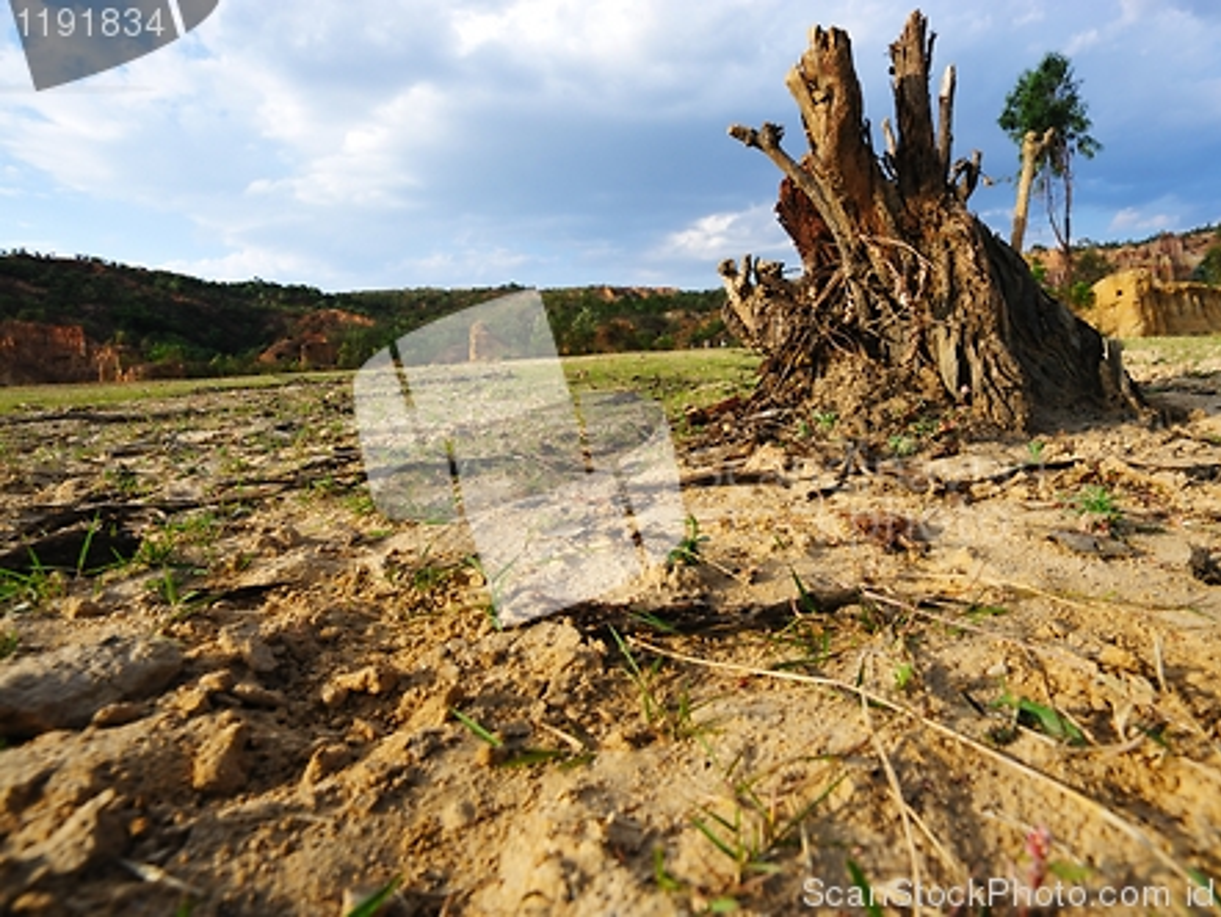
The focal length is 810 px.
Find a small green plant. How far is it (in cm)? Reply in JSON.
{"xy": [758, 827], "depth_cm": 46.8}
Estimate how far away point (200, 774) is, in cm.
50.0
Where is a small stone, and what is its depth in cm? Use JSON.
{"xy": [81, 838], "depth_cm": 42.9}
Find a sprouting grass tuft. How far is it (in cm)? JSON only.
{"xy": [1042, 719], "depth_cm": 54.8}
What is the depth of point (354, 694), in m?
0.633
